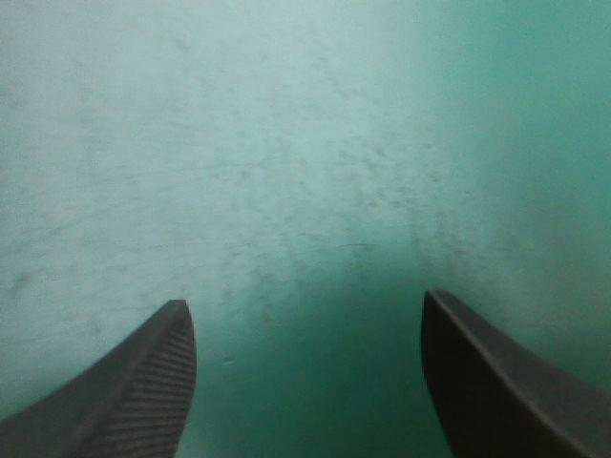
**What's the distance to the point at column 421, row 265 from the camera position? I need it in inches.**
12.5 in

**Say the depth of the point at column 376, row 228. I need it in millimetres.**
310 mm

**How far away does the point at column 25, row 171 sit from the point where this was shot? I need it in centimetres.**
21.7 cm

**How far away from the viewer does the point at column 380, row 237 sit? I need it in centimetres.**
30.9 cm

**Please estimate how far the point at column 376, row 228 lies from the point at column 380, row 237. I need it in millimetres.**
6 mm

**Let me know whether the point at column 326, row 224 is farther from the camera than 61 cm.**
no

